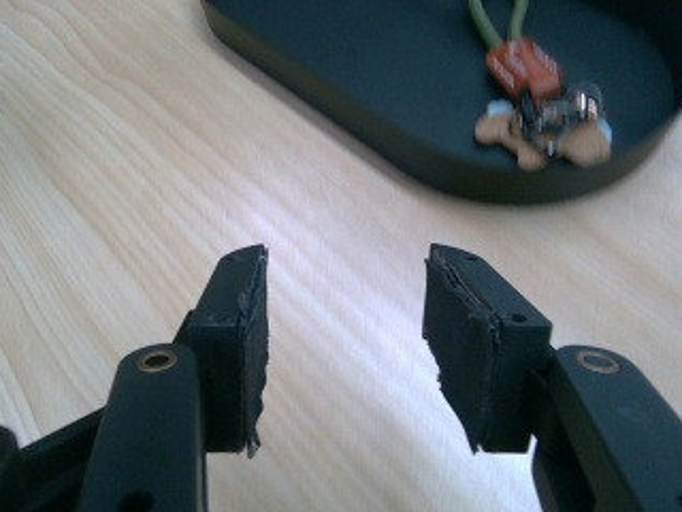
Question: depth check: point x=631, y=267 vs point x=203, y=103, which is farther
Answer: point x=203, y=103

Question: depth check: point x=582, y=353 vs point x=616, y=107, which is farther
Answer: point x=616, y=107

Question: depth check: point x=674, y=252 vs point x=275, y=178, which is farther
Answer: point x=275, y=178

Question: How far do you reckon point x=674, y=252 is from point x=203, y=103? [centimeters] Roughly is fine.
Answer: around 24 cm

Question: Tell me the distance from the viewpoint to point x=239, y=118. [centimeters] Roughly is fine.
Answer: around 25 cm

